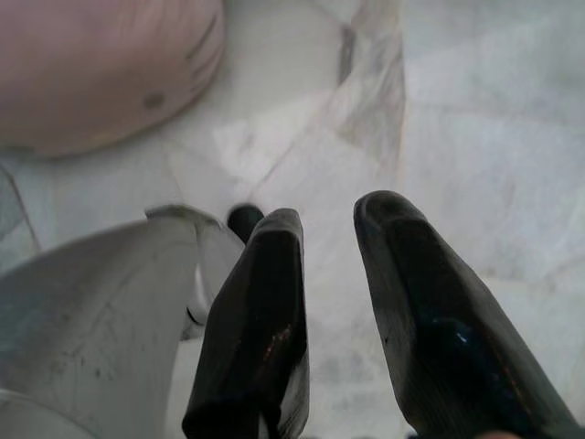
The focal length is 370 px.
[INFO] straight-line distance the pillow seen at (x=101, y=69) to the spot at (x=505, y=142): 25 in
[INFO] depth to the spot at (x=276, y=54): 25 in
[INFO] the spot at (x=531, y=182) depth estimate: 25 in
